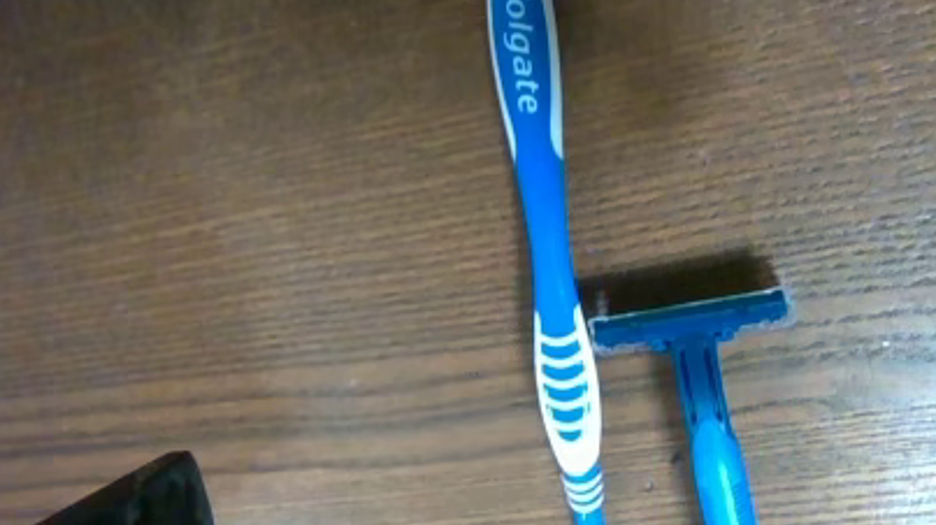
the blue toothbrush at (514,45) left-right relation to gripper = left
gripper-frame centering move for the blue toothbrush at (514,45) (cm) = 1.1 to the left, then 4.1 up
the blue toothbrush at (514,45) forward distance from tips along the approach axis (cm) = 7.5
